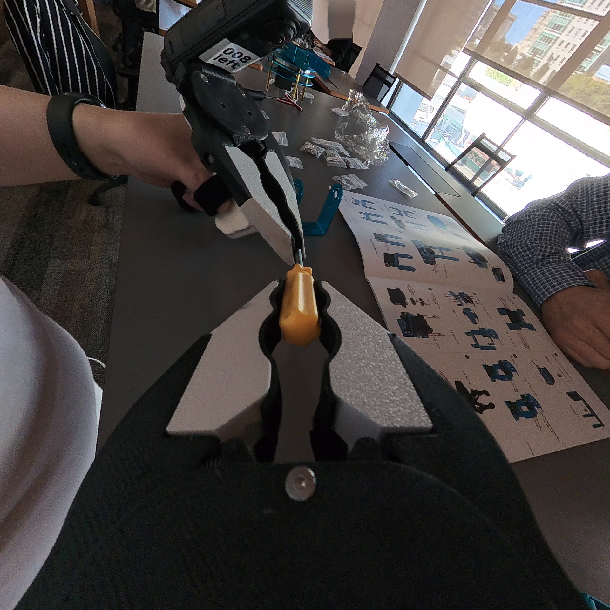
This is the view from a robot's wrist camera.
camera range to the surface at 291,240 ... 22 cm
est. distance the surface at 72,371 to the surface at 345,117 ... 85 cm
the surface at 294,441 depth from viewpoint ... 18 cm
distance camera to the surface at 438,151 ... 398 cm
